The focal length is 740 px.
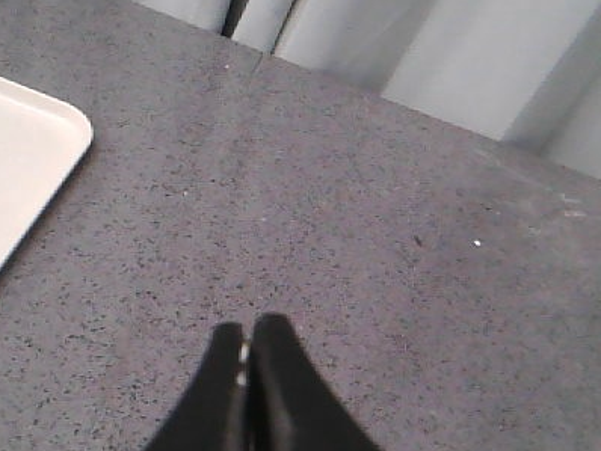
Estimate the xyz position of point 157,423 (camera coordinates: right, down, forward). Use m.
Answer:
(-0.074, 0.102, 0.390)

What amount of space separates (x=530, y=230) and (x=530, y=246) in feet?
0.071

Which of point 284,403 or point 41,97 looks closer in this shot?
point 284,403

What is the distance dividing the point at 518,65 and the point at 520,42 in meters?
0.021

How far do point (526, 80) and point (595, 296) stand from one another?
0.680ft

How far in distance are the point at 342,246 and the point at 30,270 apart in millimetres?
218

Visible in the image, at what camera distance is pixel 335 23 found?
0.680 metres

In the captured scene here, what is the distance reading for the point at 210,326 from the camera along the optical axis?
1.462ft

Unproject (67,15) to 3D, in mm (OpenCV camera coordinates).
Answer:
(-204, -184, 630)

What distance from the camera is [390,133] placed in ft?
2.201

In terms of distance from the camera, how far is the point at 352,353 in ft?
1.545

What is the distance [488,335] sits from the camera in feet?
1.727

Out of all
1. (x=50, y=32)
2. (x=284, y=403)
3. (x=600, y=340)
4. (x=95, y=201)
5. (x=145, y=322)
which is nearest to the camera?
(x=284, y=403)

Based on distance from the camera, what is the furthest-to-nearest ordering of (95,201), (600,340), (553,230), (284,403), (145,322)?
(553,230)
(600,340)
(95,201)
(145,322)
(284,403)

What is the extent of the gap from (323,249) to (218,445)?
0.452 meters

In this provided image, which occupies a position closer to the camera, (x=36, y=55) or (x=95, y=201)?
(x=95, y=201)

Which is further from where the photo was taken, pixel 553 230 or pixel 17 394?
pixel 553 230

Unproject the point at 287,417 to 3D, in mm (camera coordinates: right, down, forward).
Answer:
(-2, 21, 85)

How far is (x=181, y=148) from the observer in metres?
0.556

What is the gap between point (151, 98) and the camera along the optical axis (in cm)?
58.8

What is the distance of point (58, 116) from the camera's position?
0.523 m

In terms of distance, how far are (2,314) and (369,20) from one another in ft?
1.443

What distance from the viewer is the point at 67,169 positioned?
0.477 m
